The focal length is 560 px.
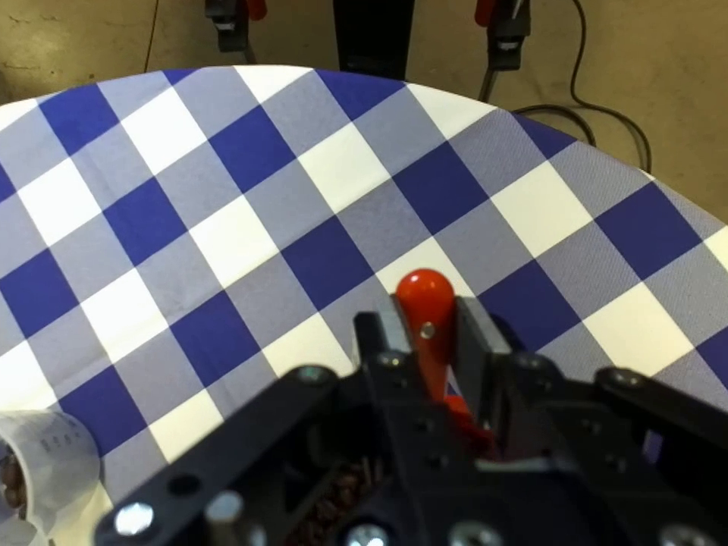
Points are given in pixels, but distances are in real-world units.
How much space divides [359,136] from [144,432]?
0.731 feet

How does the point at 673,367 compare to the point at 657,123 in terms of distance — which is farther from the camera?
the point at 657,123

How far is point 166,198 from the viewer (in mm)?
344

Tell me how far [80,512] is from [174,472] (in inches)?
10.60

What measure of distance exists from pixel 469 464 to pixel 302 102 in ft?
0.986

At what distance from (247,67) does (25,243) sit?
182mm

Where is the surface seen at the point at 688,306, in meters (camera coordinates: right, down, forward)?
(0.182, 0.019, 0.328)

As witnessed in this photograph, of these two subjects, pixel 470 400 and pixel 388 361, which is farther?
pixel 470 400

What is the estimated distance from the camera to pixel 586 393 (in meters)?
0.123

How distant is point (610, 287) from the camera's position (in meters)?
0.331

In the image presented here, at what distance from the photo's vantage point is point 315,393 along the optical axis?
11.5 cm

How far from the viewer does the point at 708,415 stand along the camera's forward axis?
11.4 cm

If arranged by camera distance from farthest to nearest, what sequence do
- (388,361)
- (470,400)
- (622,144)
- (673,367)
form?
(622,144) > (673,367) > (470,400) > (388,361)

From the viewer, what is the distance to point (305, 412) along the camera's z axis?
0.109 m

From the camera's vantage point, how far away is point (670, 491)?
85mm

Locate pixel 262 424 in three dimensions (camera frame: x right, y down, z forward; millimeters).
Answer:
(-19, 29, 104)

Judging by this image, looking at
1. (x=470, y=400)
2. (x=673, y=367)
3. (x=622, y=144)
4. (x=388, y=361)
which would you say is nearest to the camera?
(x=388, y=361)

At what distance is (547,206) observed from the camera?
339 millimetres

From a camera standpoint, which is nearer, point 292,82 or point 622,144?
point 292,82

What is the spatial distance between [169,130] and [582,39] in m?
1.033

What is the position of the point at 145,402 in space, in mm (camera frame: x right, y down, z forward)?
(-131, 78, 326)

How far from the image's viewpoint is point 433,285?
17.1cm

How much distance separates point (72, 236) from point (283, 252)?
13.7 centimetres
